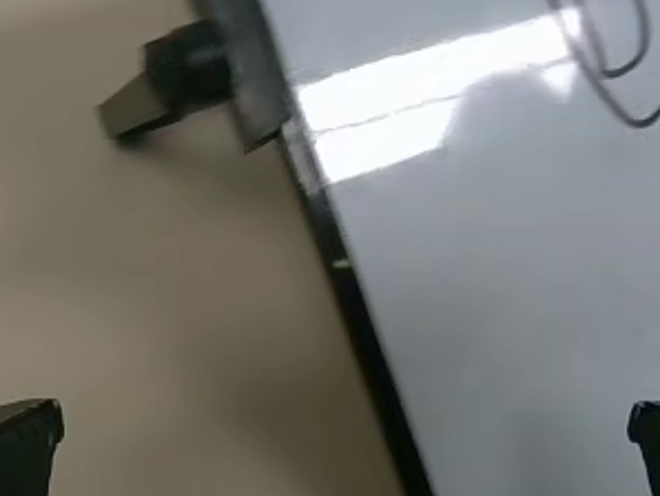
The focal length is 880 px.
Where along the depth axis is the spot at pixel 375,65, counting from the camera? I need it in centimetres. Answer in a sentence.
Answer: The camera sees the spot at pixel 375,65 at a depth of 14.5 cm.
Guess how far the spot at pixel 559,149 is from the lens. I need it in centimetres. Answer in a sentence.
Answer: The distance between the camera and the spot at pixel 559,149 comes out to 15.3 cm.
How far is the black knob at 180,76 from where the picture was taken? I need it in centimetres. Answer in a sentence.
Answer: The black knob at 180,76 lies at roughly 13.8 cm from the camera.
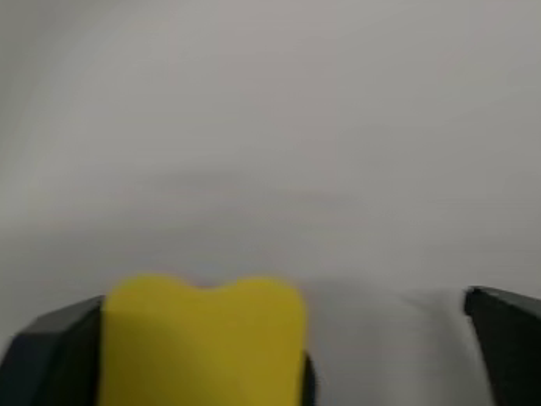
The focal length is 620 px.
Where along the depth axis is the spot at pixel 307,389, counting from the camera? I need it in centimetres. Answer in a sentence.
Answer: The camera sees the spot at pixel 307,389 at a depth of 10.2 cm.
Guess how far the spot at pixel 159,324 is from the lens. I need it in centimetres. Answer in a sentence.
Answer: The distance between the camera and the spot at pixel 159,324 comes out to 9.3 cm.
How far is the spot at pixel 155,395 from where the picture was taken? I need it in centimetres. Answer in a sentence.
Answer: The spot at pixel 155,395 lies at roughly 8.7 cm from the camera.
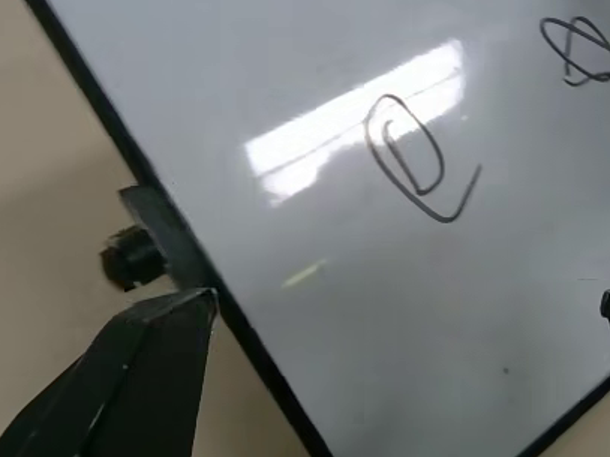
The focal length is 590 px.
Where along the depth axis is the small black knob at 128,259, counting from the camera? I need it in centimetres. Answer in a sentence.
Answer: The camera sees the small black knob at 128,259 at a depth of 13.8 cm.
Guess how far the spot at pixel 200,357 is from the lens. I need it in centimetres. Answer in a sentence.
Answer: The distance between the camera and the spot at pixel 200,357 comes out to 10.0 cm.
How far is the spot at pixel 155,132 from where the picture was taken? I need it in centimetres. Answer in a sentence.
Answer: The spot at pixel 155,132 lies at roughly 14.6 cm from the camera.
